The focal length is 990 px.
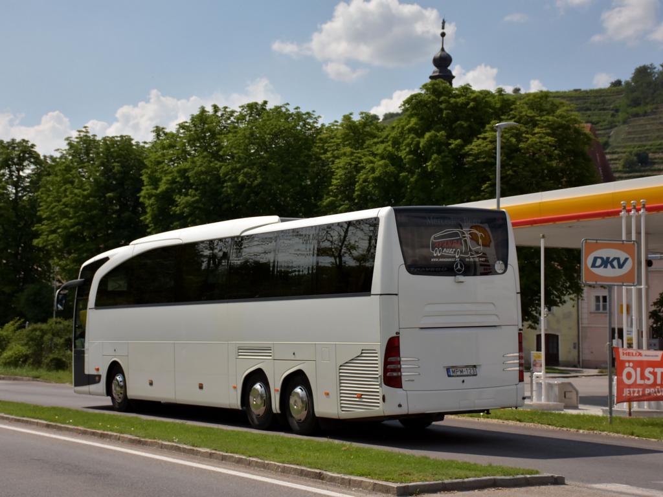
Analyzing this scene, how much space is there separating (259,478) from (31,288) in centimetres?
5700

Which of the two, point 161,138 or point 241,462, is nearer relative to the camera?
point 241,462

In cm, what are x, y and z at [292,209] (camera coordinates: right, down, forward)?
(-202, -202, 5125)

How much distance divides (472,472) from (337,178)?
38.9 meters

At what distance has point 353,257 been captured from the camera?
596 inches

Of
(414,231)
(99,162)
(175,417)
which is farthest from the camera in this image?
(99,162)

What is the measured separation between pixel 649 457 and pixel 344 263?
5.20m

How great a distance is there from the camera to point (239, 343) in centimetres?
1797

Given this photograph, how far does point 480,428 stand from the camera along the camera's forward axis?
18.1 meters

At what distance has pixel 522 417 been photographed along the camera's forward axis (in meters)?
19.3

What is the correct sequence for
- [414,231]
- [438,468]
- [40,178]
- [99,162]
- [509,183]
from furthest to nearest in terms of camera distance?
[40,178] → [99,162] → [509,183] → [414,231] → [438,468]

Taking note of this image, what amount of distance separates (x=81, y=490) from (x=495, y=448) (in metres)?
6.48

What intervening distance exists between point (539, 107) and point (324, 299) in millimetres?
33564

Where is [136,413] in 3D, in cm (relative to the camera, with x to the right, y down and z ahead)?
(-430, 364, 2187)

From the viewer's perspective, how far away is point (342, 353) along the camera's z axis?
15203 mm

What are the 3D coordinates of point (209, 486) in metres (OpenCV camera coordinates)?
(-1.27, 2.47, 10.30)

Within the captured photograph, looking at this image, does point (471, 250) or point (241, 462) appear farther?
point (471, 250)

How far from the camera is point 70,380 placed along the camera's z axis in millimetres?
38809

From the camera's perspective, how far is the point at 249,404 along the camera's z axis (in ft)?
58.5

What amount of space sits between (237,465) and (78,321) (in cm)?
1317

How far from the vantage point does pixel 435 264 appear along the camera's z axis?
1480 centimetres

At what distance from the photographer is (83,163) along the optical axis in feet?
195

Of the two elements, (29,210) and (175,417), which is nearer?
(175,417)
